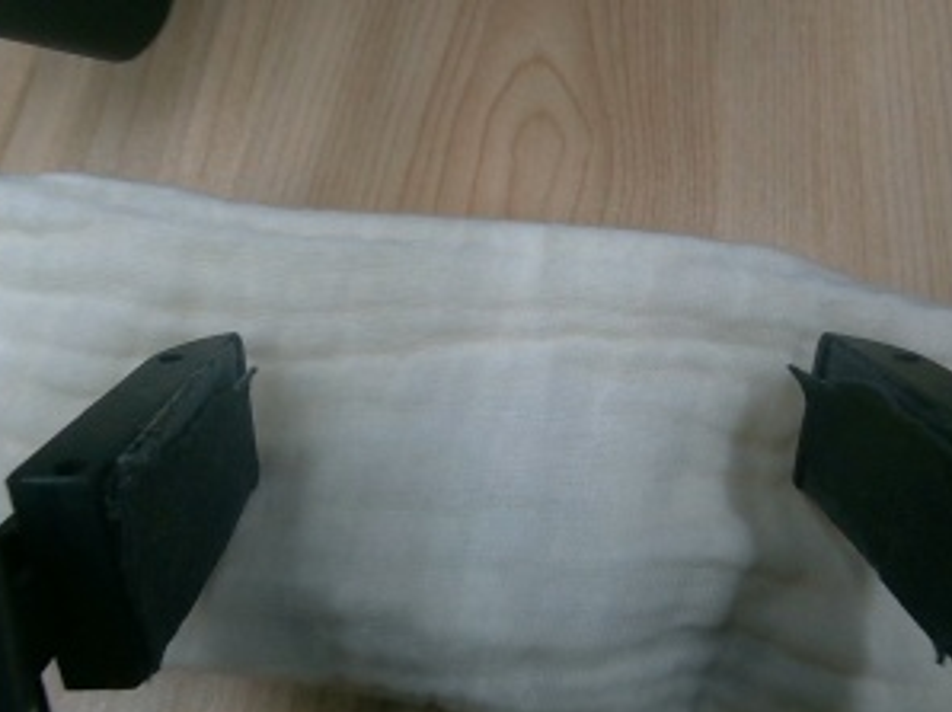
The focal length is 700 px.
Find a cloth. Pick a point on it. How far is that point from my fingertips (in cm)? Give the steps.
Where the fingertips would meet: at (538, 395), depth ≈ 11.2 cm
Cloth: at (535, 550), depth ≈ 8.7 cm
Ahead = object depth − fingertip depth = 8.7 − 11.2 = -2.5 cm
Right of the fingertips ≈ -0.2 cm
Down from the fingertips ≈ 1.9 cm
Straight-line distance = √(ahead² + right² + down²) = √((-2.5)² + (-0.2)² + 1.9²) = 3.1 cm
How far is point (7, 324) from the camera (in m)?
0.105
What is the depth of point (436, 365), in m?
0.097
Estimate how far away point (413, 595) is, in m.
0.086
